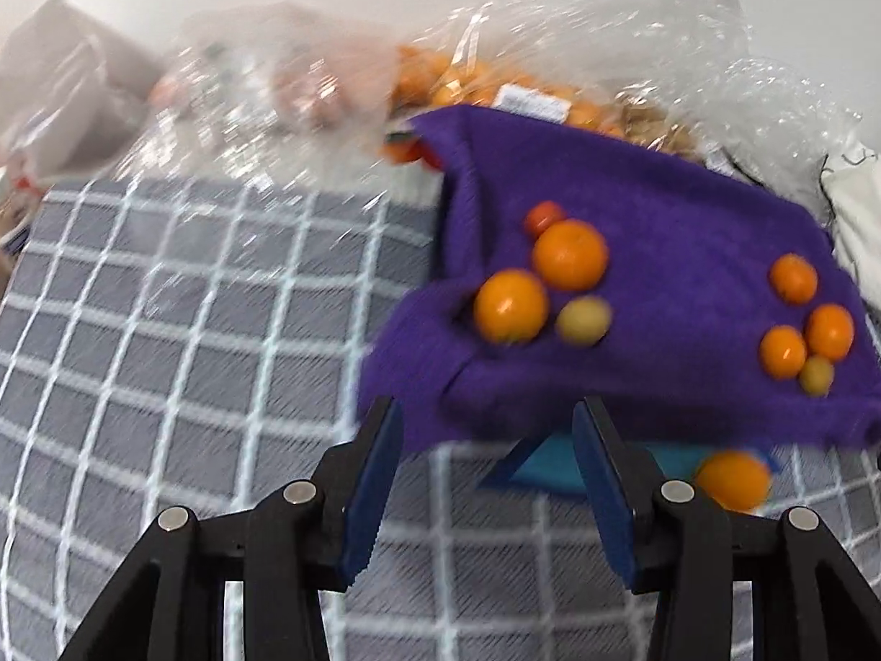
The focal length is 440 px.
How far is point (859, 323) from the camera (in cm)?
25.5
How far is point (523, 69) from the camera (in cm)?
33.6
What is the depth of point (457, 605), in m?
0.139
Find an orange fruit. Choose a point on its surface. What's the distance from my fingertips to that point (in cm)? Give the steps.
Where the fingertips would meet: pixel (487, 410), depth ≈ 13.1 cm
Orange fruit: pixel (568, 254), depth ≈ 22.7 cm
Forward = object depth − fingertip depth = 22.7 − 13.1 = 9.6 cm
Right of the fingertips ≈ 4.2 cm
Down from the fingertips ≈ -5.6 cm
Distance = √(forward² + right² + down²) = √(9.6² + 4.2² + (-5.6)²) = 11.9 cm
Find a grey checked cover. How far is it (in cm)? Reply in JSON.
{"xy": [180, 342], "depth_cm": 17.9}
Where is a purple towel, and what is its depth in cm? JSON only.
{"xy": [693, 238], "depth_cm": 30.6}
